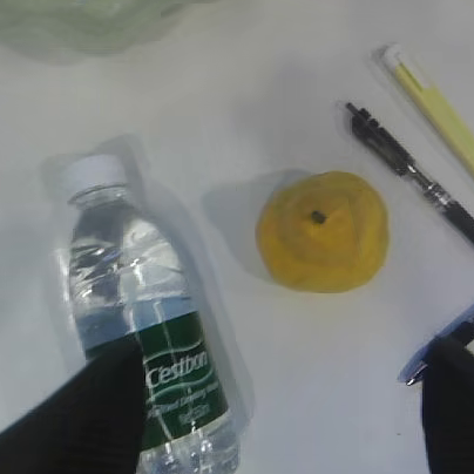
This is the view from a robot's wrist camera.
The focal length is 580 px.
[request] Estimate depth: the pen at pixel (368, 130). I need it in cm.
[reply] about 36.1 cm
[request] Along the gripper's pointing direction, how far is the fingertip plane from the yellow pear, in cm?
[reply] about 14.8 cm
[request] Give me the fingertip distance to the bottle at pixel (126, 277). I need it in cm.
[reply] about 17.9 cm
[request] On which side, left or right, of the fingers is the yellow pear?
[reply] right
[request] In the wrist camera image, what side-to-side and up-down translation aligns the tool tip with the pen at pixel (368, 130), in cm?
[reply] 5.6 cm right, 0.0 cm up
